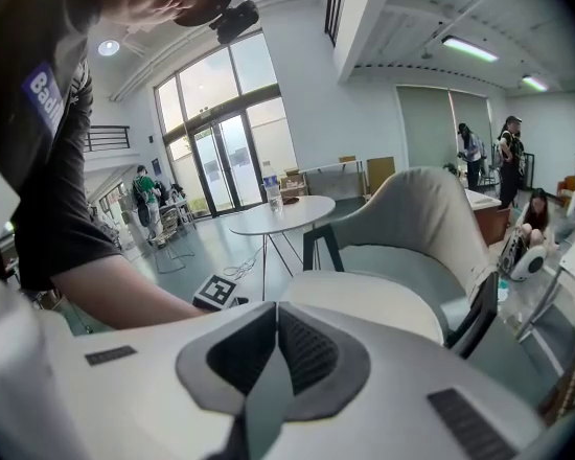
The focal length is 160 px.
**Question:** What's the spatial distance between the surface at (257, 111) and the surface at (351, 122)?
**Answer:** about 2.04 m

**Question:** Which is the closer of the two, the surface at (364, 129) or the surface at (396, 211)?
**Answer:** the surface at (396, 211)

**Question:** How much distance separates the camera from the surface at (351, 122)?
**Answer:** about 2.65 m

